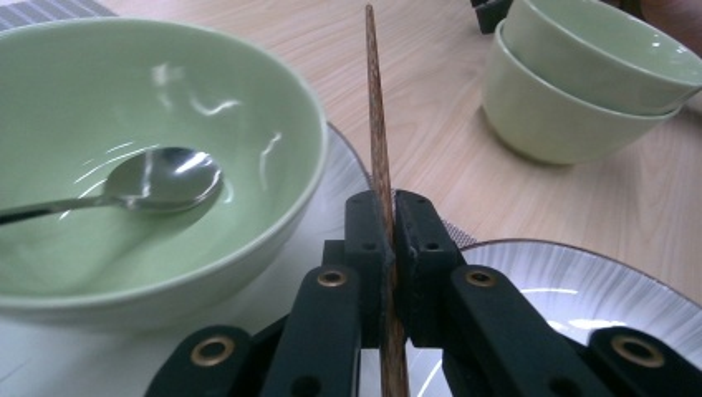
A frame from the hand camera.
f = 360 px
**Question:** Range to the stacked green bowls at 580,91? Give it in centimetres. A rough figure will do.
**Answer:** 19 centimetres

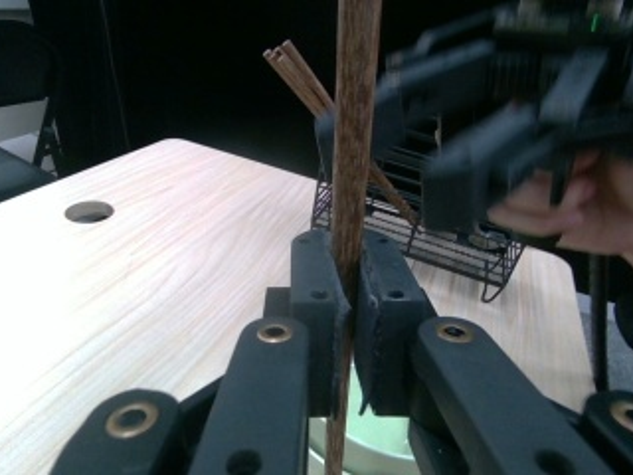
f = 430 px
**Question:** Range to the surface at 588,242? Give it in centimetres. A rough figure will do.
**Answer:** 22 centimetres

